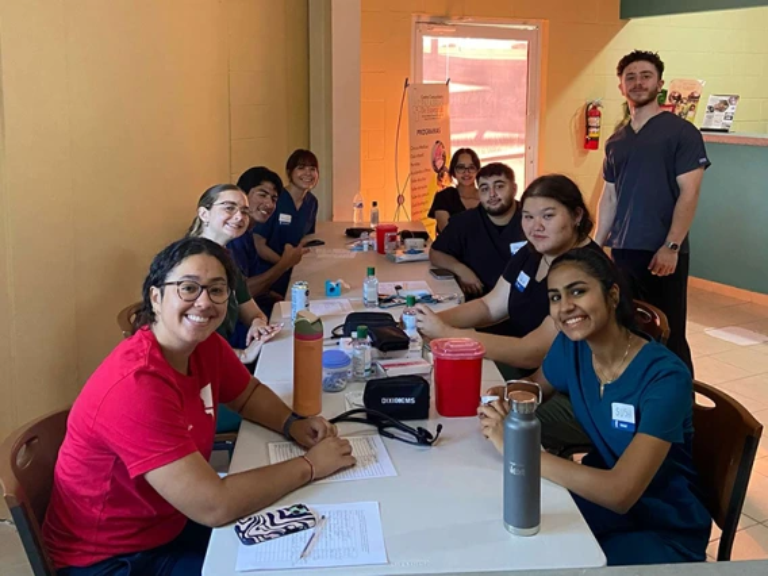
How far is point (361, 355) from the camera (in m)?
2.18
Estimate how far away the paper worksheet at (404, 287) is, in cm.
324.6
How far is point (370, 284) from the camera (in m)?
3.02
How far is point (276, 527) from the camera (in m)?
1.43
